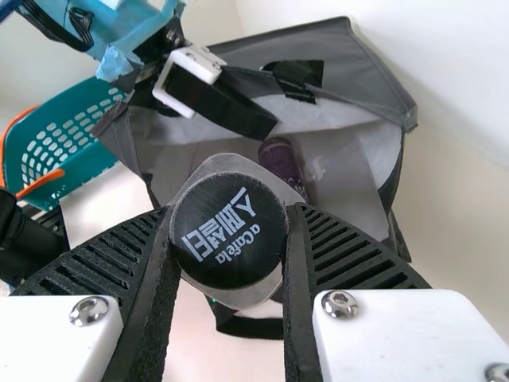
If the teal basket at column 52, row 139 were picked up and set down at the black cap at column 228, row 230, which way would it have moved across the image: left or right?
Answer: Right.
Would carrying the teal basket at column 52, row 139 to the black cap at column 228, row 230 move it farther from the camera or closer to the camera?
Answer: Closer.
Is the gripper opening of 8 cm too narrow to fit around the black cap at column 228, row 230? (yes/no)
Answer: No.
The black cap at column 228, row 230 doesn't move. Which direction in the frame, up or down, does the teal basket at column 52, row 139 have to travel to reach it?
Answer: Down.
